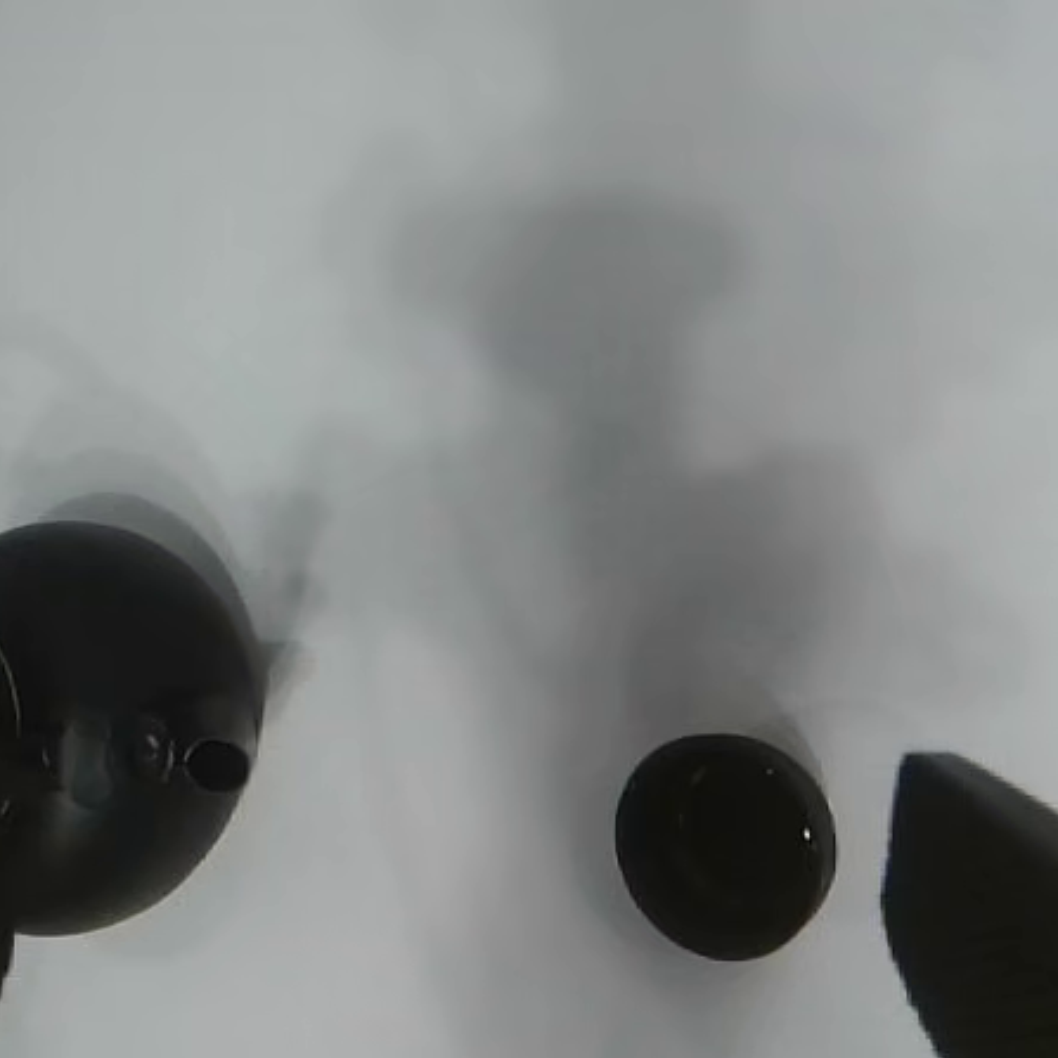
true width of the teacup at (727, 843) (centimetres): 5.0
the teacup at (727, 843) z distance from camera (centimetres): 29.0
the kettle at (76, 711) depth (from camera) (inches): 12.5
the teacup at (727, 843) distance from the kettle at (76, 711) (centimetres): 17.1
